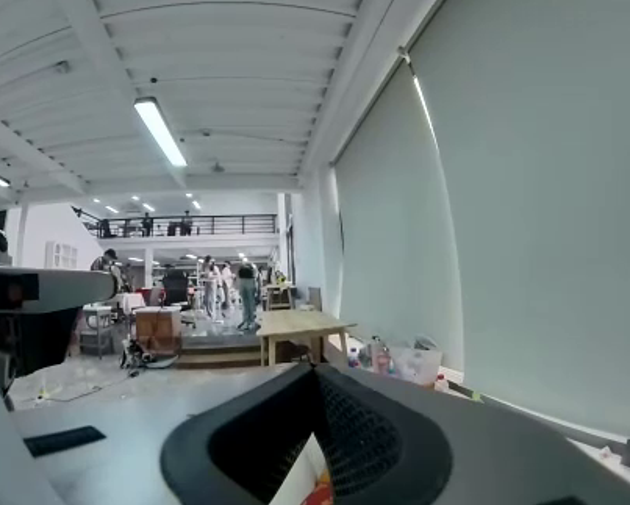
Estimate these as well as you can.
<question>What's the z-distance of point (358, 202) from the camera? A rough figure will do. Don't use digits.</question>
<answer>seven feet</answer>
<question>Which is farther from the spot the photo was taken from, point (152, 144) or point (161, 164)?</question>
<answer>point (161, 164)</answer>
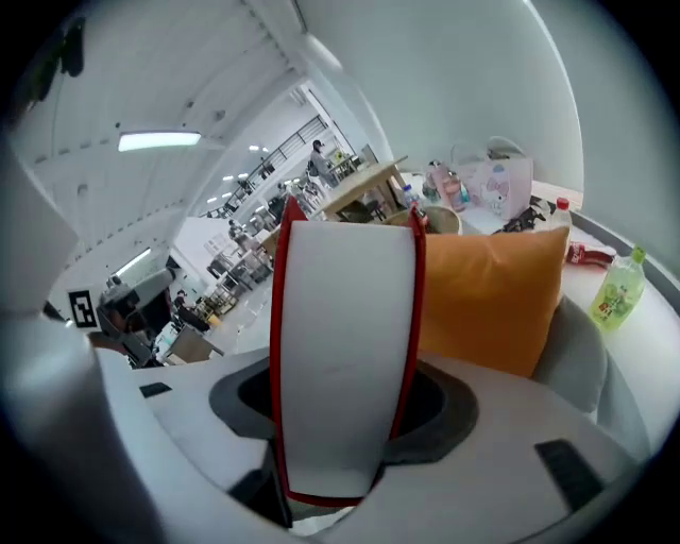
<question>What's the z-distance of point (273, 240) from the camera? A rough figure will do. Don't use digits.</question>
<answer>ten feet</answer>
<question>Which is farther from the spot the photo was taken from, point (227, 135) or point (372, 258)?</question>
<answer>point (227, 135)</answer>
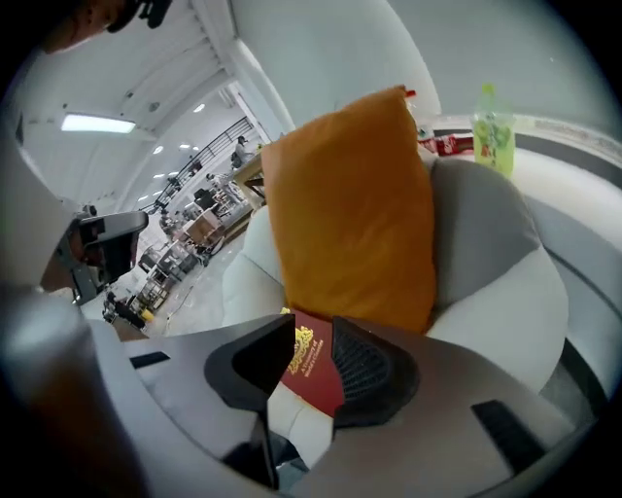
<question>What's the z-distance of point (193, 257) from the camera? A rough figure will do. Don't use digits.</question>
<answer>eleven feet</answer>
<question>Which is farther from the spot the photo was taken from, point (293, 258) or point (374, 175)?</question>
<answer>point (293, 258)</answer>
